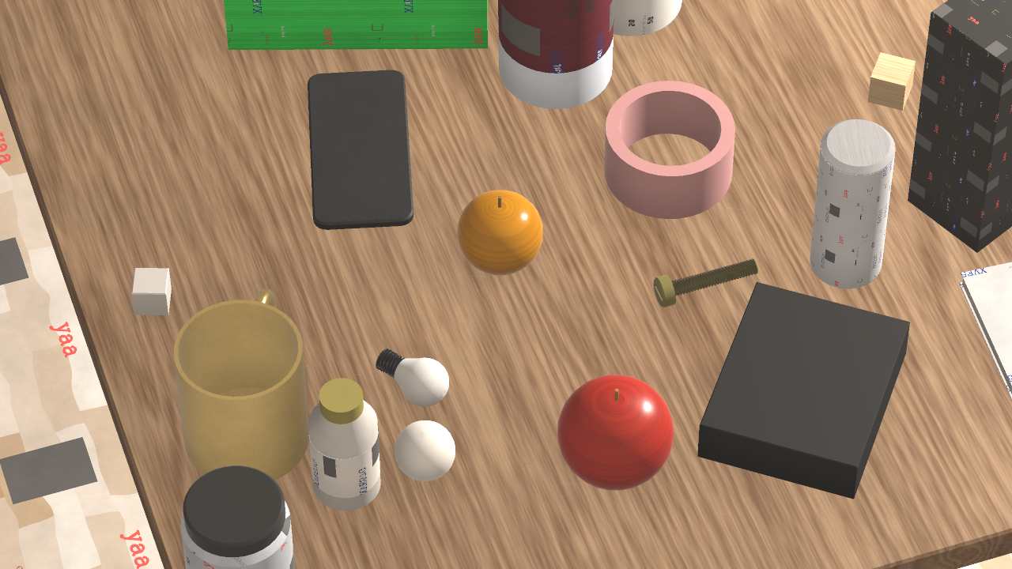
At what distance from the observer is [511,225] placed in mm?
2603

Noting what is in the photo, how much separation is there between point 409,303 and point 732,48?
357 mm

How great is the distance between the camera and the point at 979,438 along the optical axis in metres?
2.54

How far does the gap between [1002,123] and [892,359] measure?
7.31 inches

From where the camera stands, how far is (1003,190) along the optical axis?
8.603ft

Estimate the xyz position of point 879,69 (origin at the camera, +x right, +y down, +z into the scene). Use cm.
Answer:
(28.5, -16.5, 273.8)

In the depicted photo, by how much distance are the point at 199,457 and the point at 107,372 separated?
0.12 m

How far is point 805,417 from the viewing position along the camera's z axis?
8.235 ft

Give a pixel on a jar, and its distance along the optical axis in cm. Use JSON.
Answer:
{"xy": [236, 521], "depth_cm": 233.9}

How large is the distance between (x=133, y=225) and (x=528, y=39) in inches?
12.90

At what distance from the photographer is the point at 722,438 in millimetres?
2510

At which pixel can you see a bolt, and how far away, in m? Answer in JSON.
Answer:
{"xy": [700, 280], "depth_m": 2.620}

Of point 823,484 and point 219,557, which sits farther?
point 823,484

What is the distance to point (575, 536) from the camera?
8.174 feet

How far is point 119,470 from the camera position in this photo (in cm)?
329.6

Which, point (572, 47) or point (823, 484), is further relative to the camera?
point (572, 47)

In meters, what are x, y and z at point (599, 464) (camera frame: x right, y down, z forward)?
(0.065, 0.124, 2.470)

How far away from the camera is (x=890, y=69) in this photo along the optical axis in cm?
273.8
